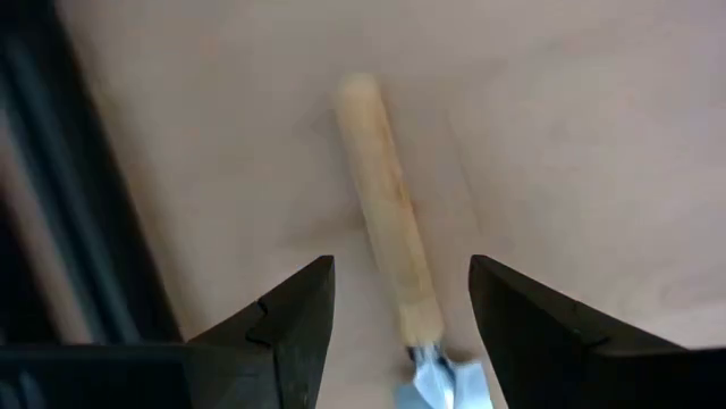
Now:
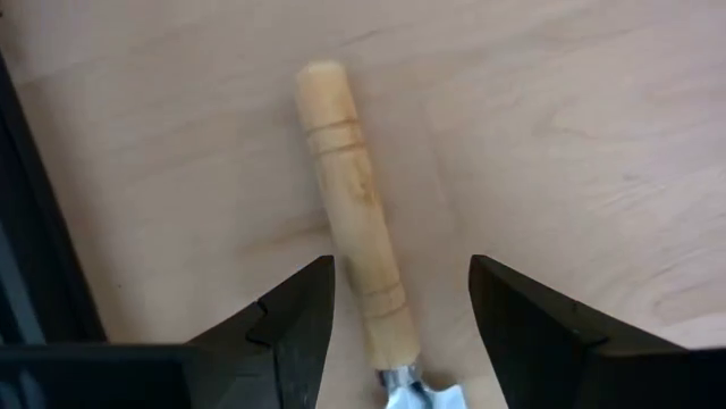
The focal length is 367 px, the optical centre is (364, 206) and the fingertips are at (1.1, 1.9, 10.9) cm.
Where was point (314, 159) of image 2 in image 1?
[354, 162]
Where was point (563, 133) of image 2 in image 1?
[576, 140]
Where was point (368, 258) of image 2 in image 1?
[398, 251]
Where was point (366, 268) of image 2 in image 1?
[397, 261]
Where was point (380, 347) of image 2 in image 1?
[410, 326]
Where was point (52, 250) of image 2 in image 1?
[130, 245]
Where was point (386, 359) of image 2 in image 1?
[415, 336]
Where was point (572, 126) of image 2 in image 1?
[584, 134]
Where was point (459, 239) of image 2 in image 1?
[481, 234]
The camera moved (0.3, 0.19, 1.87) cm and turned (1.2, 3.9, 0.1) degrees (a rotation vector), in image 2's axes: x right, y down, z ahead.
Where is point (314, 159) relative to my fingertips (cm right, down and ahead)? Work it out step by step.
In image 1: (354, 162)
Lens distortion: small
With the camera's turn undone = (354, 162) rotated by (-1.2, -3.9, -0.1) degrees = (329, 170)
Parallax in x = 329 − 314 = 15 px
Pixels from centre = 329 − 364 = -35 px
Depth = (focal length × move right − pixels from centre × move ahead) ÷ parallax = (367 × 0.3 − (-35) × 1.87) ÷ 15 = (110.1 − (-65.45)) ÷ 15 = 175.55 ÷ 15 = 11.7 cm
Right of the camera = (x − centre x) × depth ÷ focal length = (314 − 364) × 11.7 ÷ 367 = -1.6 cm
Down from the camera = (y − centre y) × depth ÷ focal length = (159 − 206) × 11.7 ÷ 367 = -1.5 cm
From the fingertips = (right, down, depth) − fingertips = (-1.6, -1.5, 11.7) − (1.1, 1.9, 10.9) = (-2.7, -3.4, 0.8) cm
If I closed now, would that point be between the fingertips? no
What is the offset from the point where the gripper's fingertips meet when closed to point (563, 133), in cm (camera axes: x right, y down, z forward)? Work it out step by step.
In image 1: (576, 140)
Lens distortion: small
With the camera's turn undone = (576, 140) rotated by (-1.2, -3.9, -0.1) degrees = (543, 150)
Parallax in x = 543 − 563 = -20 px
Pixels from centre = 543 − 364 = 179 px
Depth = (focal length × move right − pixels from centre × move ahead) ÷ parallax = (367 × 0.3 − 179 × 1.87) ÷ (-20) = (110.1 − 334.73) ÷ (-20) = -224.63 ÷ (-20) = 11.2 cm
Right of the camera = (x − centre x) × depth ÷ focal length = (563 − 364) × 11.2 ÷ 367 = 6.1 cm
Down from the camera = (y − centre y) × depth ÷ focal length = (133 − 206) × 11.2 ÷ 367 = -2.2 cm
From the fingertips = (right, down, depth) − fingertips = (6.1, -2.2, 11.2) − (1.1, 1.9, 10.9) = (5.0, -4.1, 0.3) cm
If I closed now, would that point be between the fingertips? no
